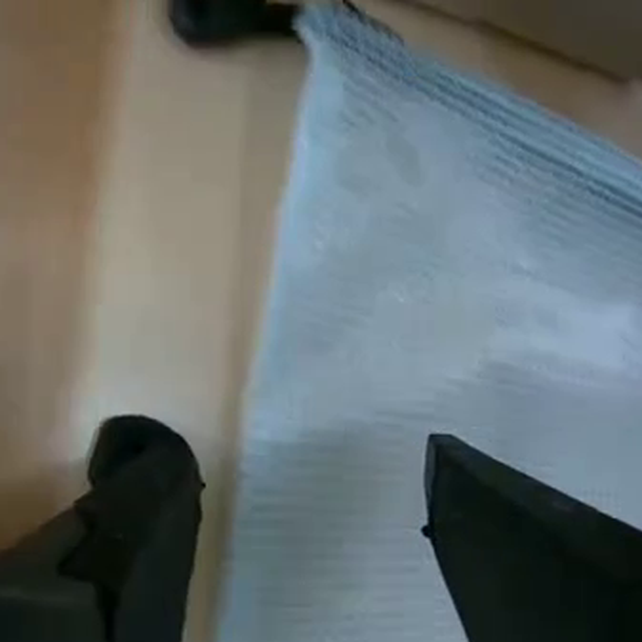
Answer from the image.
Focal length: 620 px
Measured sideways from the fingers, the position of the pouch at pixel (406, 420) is 0.8 in right.
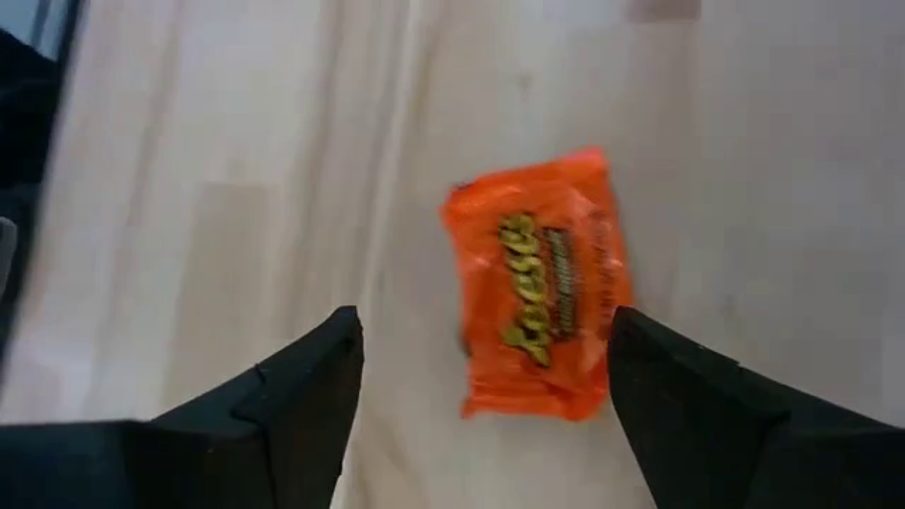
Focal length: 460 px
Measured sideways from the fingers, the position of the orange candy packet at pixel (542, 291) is 0.6 in right.
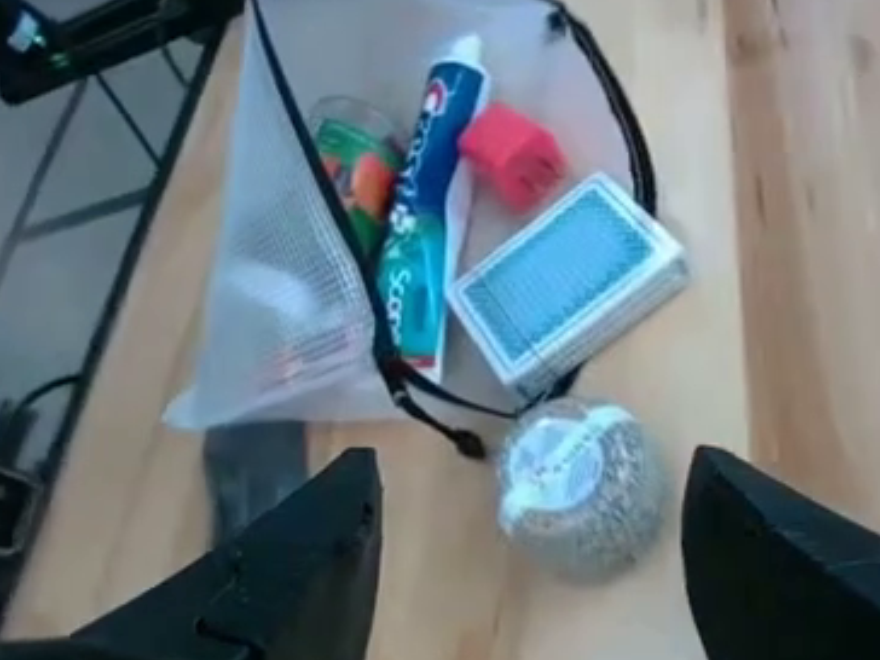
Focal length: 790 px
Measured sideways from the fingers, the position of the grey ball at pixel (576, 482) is 1.0 in right.
